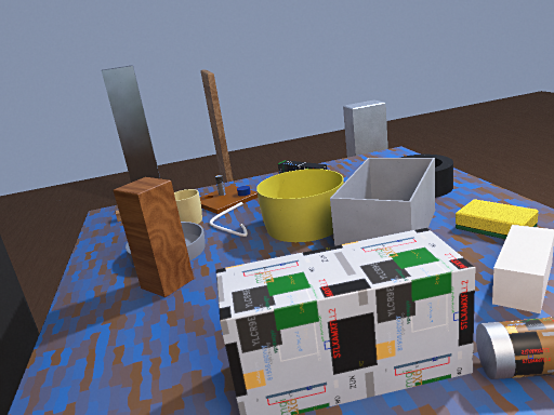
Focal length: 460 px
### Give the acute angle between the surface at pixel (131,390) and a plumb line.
approximately 90°

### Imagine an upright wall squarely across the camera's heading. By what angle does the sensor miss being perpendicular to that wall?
approximately 69°

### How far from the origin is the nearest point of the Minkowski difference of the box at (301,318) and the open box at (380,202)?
approximately 0.118 meters

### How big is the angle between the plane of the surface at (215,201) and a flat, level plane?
approximately 2°

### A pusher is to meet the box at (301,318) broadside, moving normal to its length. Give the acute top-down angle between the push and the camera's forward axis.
approximately 9°

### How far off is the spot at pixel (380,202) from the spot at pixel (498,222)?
approximately 0.178 meters

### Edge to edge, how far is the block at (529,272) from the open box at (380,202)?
approximately 0.105 meters

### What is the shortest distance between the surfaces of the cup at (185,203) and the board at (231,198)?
approximately 0.026 meters

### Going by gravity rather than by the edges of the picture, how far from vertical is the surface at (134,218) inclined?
approximately 0°

